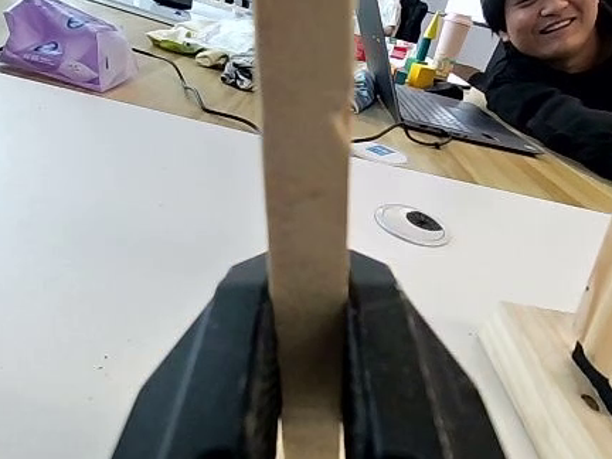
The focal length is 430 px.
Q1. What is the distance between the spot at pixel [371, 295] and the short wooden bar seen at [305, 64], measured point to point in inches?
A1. Approx. 1.5 inches

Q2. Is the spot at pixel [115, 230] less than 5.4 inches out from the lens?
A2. No

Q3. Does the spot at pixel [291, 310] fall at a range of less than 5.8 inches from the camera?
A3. Yes

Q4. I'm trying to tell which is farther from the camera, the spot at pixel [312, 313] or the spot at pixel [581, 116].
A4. The spot at pixel [581, 116]

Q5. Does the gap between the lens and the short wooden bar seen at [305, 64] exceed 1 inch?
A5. Yes

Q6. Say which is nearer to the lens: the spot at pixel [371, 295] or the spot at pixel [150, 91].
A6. The spot at pixel [371, 295]

